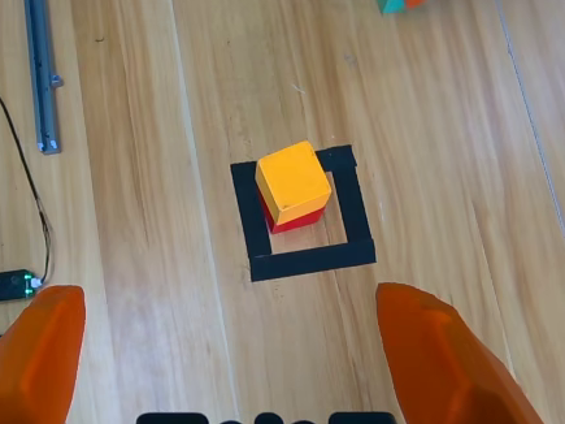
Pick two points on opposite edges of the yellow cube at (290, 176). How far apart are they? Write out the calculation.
Actual size: about 5.1 cm
Edge pixels: (280, 151), (306, 215)
Size in pixels = sqrt((306 - 280)^2 + (215 - 151)^2) = 69 px
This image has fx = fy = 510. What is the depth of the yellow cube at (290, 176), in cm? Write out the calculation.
Depth = focal length * actual size / size in pixels = 510 * 5.1 / 69 = 37.7 cm
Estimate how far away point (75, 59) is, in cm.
45.4
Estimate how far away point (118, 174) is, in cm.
43.4
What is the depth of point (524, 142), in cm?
42.3
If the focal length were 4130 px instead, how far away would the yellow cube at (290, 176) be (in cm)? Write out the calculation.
Depth = focal length * actual size / size in pixels = 4130 * 5.1 / 69 = 305.3 cm
